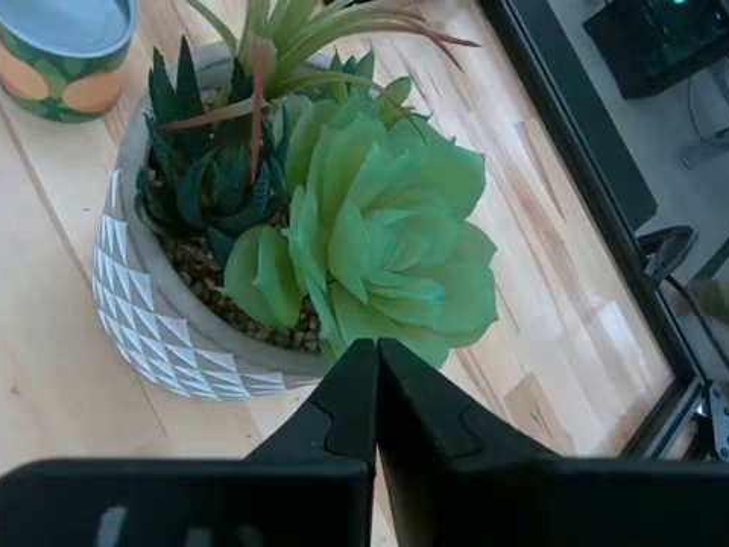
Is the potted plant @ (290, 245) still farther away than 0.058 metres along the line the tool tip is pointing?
no
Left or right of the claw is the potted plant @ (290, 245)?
Left!
